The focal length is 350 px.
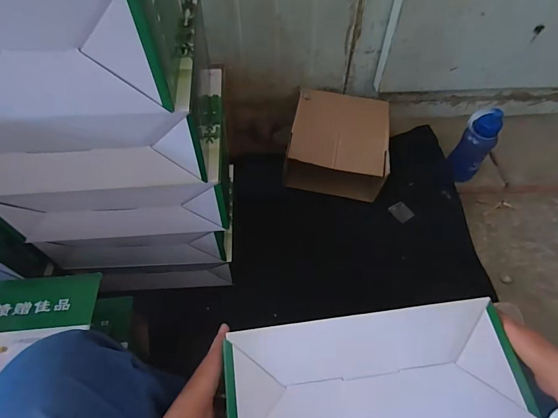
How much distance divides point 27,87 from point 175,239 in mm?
333

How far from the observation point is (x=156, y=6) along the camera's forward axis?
1.038 feet

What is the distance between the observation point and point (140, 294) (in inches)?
31.28

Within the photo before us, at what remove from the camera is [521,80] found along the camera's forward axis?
1.003m

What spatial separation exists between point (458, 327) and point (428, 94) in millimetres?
817

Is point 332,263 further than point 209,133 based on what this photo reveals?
Yes

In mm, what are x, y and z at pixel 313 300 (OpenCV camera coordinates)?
(81, 213, 808)

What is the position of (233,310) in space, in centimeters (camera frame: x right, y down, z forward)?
(-10.5, 23.6, 80.6)

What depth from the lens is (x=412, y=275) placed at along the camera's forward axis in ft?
2.838

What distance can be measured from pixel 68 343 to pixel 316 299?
55.6cm

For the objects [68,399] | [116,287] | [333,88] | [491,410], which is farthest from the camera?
[333,88]

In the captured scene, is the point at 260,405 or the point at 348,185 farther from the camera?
the point at 348,185

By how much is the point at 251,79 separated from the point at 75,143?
618 mm

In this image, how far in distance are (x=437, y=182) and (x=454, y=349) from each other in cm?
61.3

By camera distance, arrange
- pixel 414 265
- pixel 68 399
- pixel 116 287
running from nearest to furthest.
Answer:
pixel 68 399 < pixel 116 287 < pixel 414 265

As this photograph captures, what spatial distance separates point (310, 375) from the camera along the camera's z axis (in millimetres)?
430

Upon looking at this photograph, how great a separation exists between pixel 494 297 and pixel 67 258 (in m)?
0.944

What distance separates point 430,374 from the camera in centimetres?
41.8

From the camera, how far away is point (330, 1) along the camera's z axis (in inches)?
32.02

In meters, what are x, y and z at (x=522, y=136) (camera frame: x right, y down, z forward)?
(0.752, -0.223, 1.074)

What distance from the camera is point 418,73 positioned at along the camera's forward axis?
94.5 centimetres

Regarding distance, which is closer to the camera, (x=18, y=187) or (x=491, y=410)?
(x=491, y=410)

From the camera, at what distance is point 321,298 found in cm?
80.9
